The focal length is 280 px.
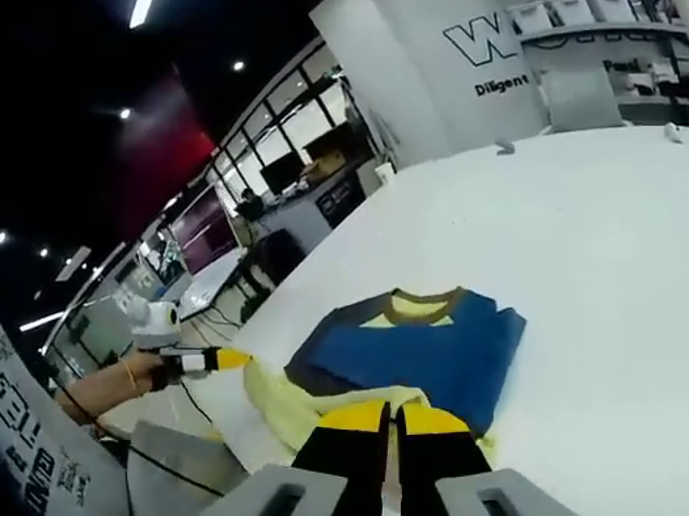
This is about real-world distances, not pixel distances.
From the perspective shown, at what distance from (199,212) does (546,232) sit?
978mm

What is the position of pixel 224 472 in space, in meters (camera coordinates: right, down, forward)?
(-0.203, 0.320, 0.303)

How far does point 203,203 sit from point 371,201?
0.61 meters

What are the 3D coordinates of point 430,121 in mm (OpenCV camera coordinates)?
(764, -1314, 2304)

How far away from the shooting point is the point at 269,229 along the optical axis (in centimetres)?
297.6

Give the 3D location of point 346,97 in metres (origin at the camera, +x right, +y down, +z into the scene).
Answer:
(-0.034, -1.617, 2.459)

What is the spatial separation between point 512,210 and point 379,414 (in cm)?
52.6

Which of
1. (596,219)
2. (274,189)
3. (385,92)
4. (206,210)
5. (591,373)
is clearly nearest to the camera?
(591,373)

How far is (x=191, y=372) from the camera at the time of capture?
1.022ft

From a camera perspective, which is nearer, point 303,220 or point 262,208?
point 303,220

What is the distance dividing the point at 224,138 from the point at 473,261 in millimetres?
6007

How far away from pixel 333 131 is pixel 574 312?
3.77 m

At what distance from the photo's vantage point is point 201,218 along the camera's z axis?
86.6 cm

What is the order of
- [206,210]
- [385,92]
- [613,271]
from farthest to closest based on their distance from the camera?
[385,92], [206,210], [613,271]

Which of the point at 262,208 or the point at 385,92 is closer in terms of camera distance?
the point at 385,92

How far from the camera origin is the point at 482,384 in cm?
22.6

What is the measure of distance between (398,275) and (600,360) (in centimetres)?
37.7

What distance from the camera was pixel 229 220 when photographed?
822mm

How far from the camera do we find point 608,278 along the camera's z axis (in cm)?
22.9

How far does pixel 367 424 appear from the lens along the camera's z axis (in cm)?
8.4

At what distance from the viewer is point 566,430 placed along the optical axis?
0.15m

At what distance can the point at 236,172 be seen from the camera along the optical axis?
215.20 inches
